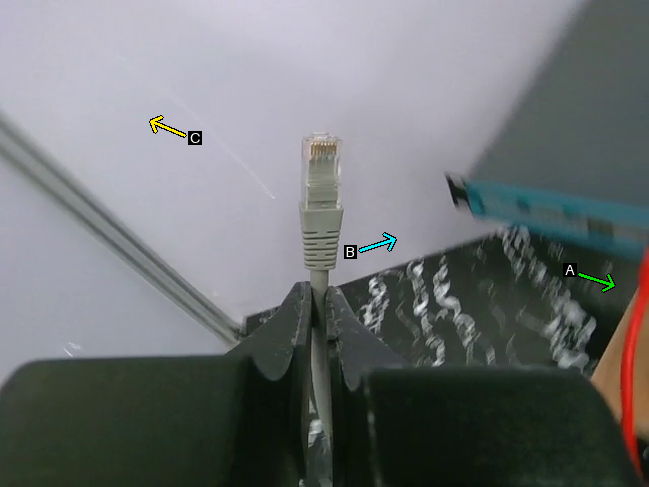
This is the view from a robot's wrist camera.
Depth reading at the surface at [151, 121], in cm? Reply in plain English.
The range from the camera to the surface at [151, 121] is 48.7 cm.
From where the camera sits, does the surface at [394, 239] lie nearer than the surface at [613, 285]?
Nope
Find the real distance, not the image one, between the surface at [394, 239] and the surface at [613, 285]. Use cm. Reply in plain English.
From the surface at [394, 239] to the surface at [613, 285] it is 31.2 cm.
